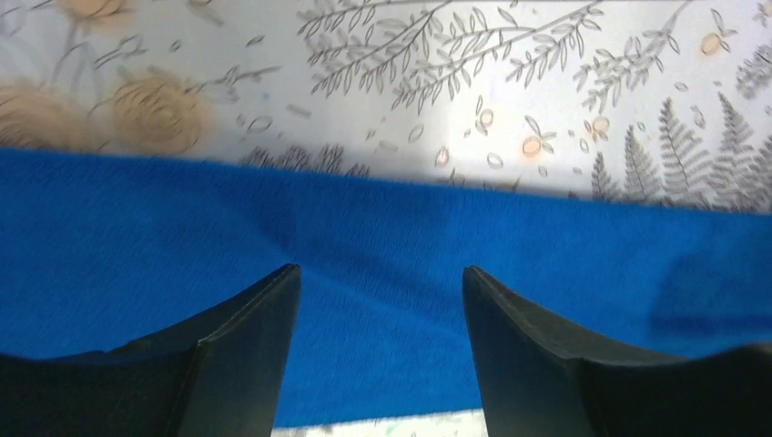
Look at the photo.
How far do the fingertips need to slide left or right to match up with the blue towel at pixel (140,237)?
A: left by 9.1 cm
B: right by 9.1 cm
A: left by 9.1 cm
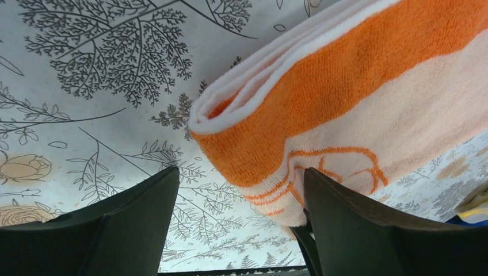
How far do the fingertips need to slide left or right to match up with the orange towel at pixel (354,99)?
A: right by 6.7 cm
B: left by 6.7 cm
A: right by 6.7 cm
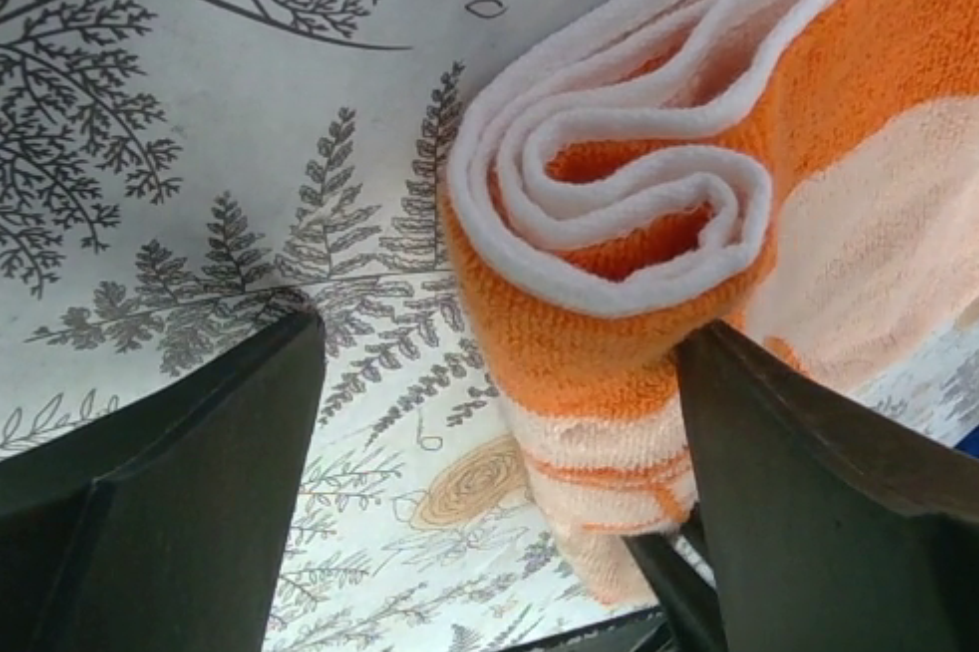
How far do the fingertips need to slide left or right to match up with the orange towel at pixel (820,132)?
A: right by 6.0 cm
B: left by 6.0 cm
A: right by 6.0 cm
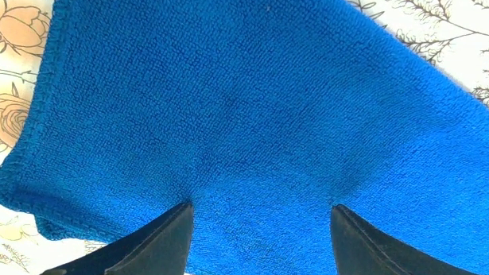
How far do the fingertips need to slide left or right to match up with the blue towel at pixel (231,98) in cm?
Left by 1.1 cm
